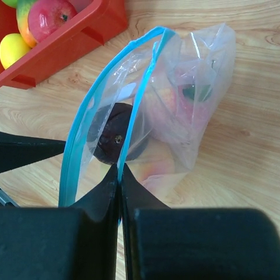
1. What distance separates the fake food located at <112, 138> from the camera? No need to be exact.
approximately 0.17 m
2. What distance separates the light blue zip strip located at <74, 151> from the camera? No need to be exact.
approximately 0.15 m
3. What distance separates the surface at <235, 147> from the camera? No need to be exact.
approximately 0.24 m
4. What distance separates the red tray located at <59, 50> from the camera? No need to be exact.
approximately 0.33 m
5. What distance separates the surface at <269, 43> from the camera? No need to be exact.
approximately 0.23 m
6. What distance separates the surface at <12, 67> from the camera? No need to be exact.
approximately 0.34 m
